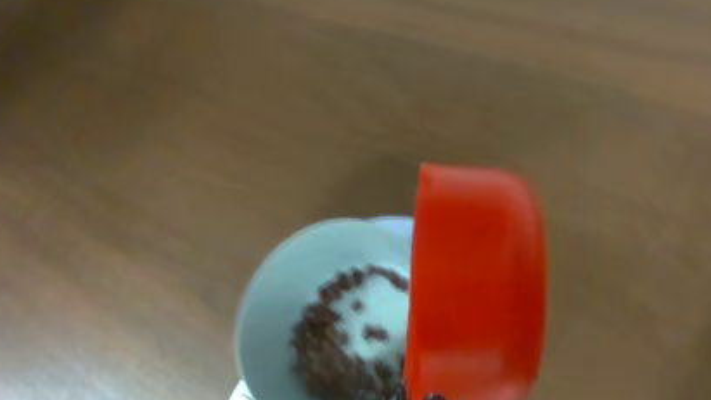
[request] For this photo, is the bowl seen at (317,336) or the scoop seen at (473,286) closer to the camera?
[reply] The scoop
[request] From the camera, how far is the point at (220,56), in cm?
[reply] 57.3 cm
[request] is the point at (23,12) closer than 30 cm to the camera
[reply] No
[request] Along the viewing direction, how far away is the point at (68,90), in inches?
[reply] 25.9 in
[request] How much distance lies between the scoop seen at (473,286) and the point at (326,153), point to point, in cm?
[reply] 37.0 cm
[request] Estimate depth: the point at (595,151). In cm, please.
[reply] 37.0 cm
